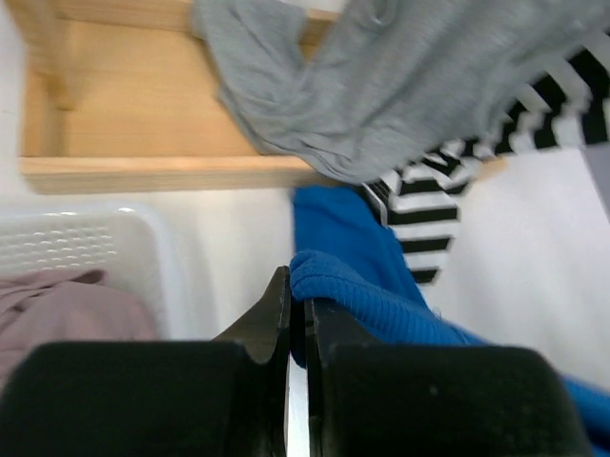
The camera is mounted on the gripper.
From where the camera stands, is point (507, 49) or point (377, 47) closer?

Point (507, 49)

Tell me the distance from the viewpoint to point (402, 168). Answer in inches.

17.7 in

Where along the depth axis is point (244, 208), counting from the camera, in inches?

17.0 in

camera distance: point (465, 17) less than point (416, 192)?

Yep

